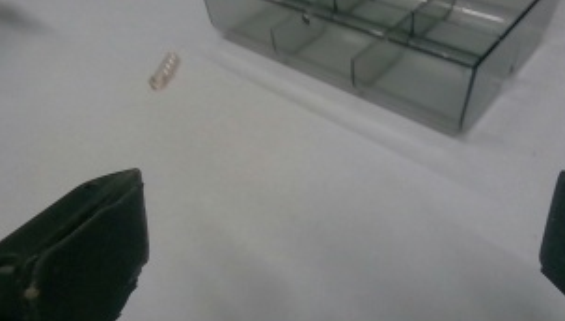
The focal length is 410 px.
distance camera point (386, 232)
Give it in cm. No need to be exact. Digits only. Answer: 17
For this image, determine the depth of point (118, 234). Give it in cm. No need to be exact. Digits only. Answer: 7
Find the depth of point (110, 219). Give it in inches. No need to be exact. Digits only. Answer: 3
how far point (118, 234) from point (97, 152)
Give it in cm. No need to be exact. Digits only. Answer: 17
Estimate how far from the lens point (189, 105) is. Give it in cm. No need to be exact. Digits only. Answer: 24
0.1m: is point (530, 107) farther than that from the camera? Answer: Yes.
